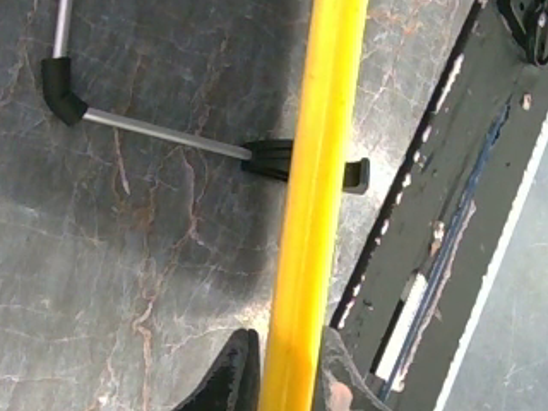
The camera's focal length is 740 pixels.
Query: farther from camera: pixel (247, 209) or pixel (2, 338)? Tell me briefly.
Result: Pixel (247, 209), I'd say.
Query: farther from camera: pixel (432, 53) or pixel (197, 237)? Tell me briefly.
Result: Pixel (432, 53), I'd say.
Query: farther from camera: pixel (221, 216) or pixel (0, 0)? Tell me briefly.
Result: Pixel (221, 216), I'd say.
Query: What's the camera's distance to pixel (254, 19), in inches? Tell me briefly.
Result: Close to 13.8 inches.
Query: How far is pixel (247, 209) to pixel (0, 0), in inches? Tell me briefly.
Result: Close to 5.6 inches.
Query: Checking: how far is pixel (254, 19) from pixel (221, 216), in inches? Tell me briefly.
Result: Somewhere around 3.6 inches.
